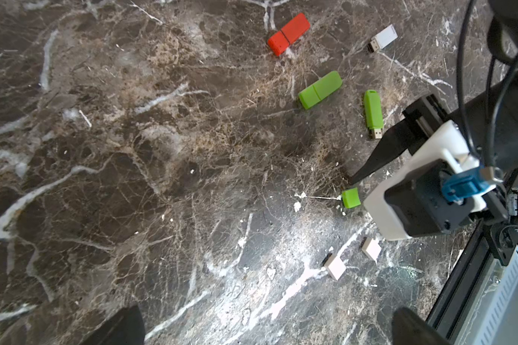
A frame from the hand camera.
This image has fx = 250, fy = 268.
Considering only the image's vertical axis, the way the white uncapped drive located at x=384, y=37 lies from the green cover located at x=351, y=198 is up.
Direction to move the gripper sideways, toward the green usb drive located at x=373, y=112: right.
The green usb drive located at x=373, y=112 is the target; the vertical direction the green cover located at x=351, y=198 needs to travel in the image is up.
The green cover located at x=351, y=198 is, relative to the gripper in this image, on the right.
